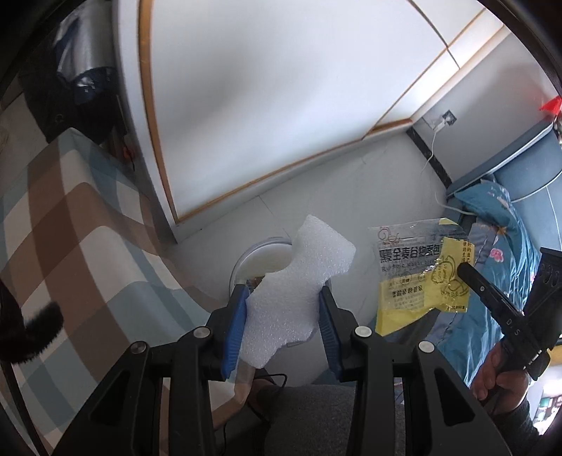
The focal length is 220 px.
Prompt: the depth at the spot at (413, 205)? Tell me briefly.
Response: Estimated at 0.879 m.

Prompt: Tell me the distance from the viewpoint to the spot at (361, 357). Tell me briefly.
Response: I'd estimate 0.067 m.

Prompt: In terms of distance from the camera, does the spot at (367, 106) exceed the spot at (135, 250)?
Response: yes

